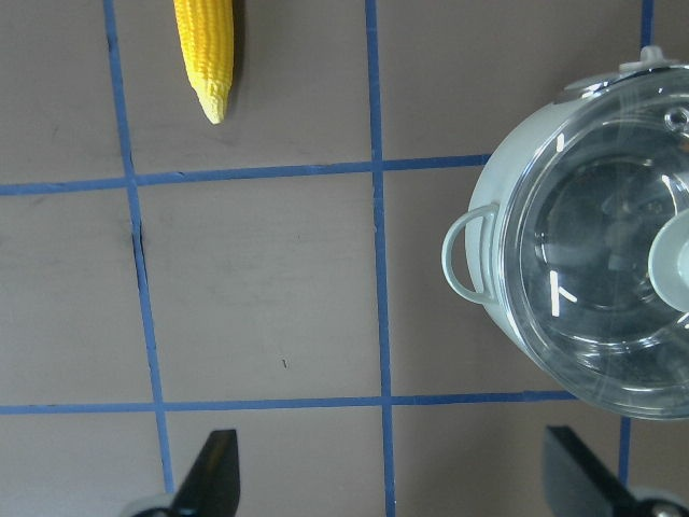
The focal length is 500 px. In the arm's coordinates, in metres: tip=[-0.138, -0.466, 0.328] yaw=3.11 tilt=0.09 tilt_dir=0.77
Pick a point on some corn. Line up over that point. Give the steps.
Corn: at (205, 21)
Going straight down, the gripper lands at: (382, 260)
Offset right in the image ≈ -0.149 m
Offset up in the image ≈ 0.211 m
Image right, in the arm's axes = (cos(yaw), sin(yaw)) = (cos(3.11), sin(3.11)) = (-1.000, 0.032)
Image up, in the arm's axes = (-sin(yaw), cos(yaw)) = (-0.032, -1.000)
Move = offset right × image right + offset up × image up = -0.149 × (-1.000, 0.032) + 0.211 × (-0.032, -1.000) = (0.142, -0.216) m
Goal = tip + move = (-0.138, -0.466) + (0.142, -0.216) = (0.004, -0.682) m
Distance to move = √(0.142² + (-0.216)²) = 0.258 m
Lined up before the move (within 0.02 m)? 0.258 ≥ 0.02, so no
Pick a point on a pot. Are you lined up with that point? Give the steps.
Pot: at (575, 223)
Going straight down, the gripper lands at: (382, 260)
Offset right in the image ≈ 0.160 m
Offset up in the image ≈ 0.041 m
Image right, in the arm's axes = (cos(yaw), sin(yaw)) = (cos(3.11), sin(3.11)) = (-1.000, 0.032)
Image up, in the arm's axes = (-sin(yaw), cos(yaw)) = (-0.032, -1.000)
Move = offset right × image right + offset up × image up = 0.160 × (-1.000, 0.032) + 0.041 × (-0.032, -1.000) = (-0.161, -0.036) m
Goal = tip + move = (-0.138, -0.466) + (-0.161, -0.036) = (-0.299, -0.502) m
Distance to move = √((-0.161)² + (-0.036)²) = 0.165 m
Lined up (within 0.02 m)? 0.165 ≥ 0.02, so no
